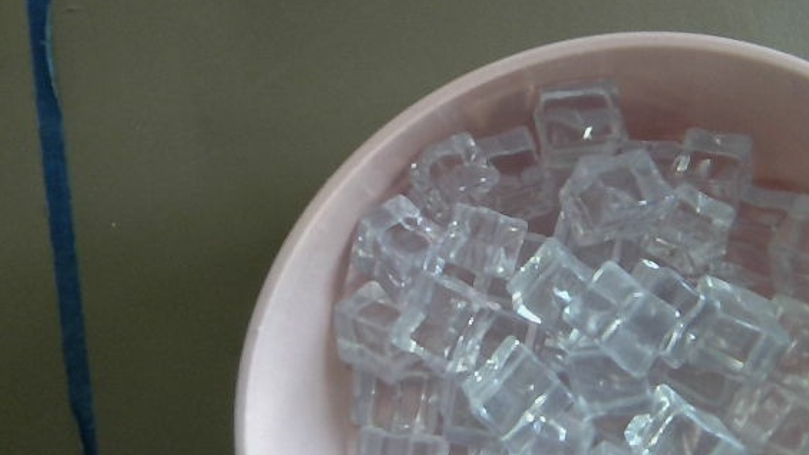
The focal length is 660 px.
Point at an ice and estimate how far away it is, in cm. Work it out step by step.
Position in the image: (577, 118)
Opposite edges: (537, 131), (620, 113)
Apparent size = sqrt((620 - 537)^2 + (131 - 113)^2) = 85 px
True size: about 2.4 cm
Depth = focal length * true size / apparent size = 660 * 2.4 / 85 = 18.6 cm
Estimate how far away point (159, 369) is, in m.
0.267
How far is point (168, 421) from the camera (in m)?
0.269
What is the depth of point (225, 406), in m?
0.268
